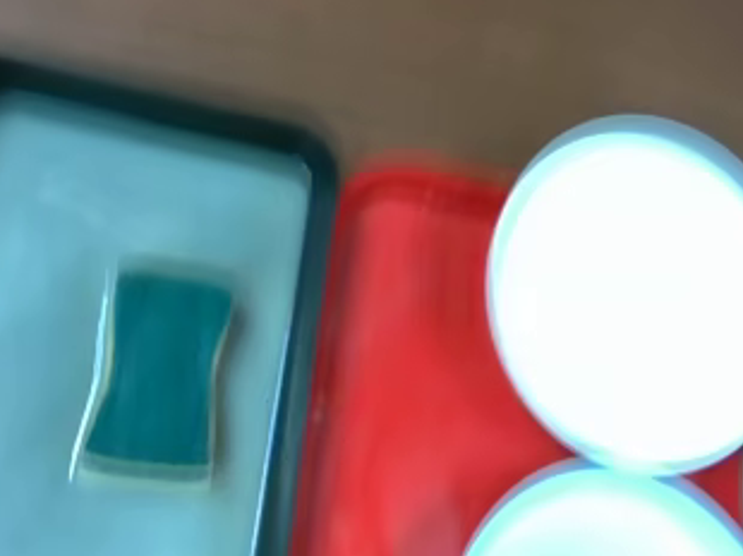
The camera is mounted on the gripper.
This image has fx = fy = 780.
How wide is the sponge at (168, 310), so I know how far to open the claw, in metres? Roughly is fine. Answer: 0.05 metres
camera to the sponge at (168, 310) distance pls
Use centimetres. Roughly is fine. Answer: 35 centimetres
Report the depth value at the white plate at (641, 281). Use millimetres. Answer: 444 millimetres
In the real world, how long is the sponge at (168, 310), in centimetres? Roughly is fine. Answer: 9 centimetres
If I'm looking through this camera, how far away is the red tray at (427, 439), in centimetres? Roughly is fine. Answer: 39 centimetres
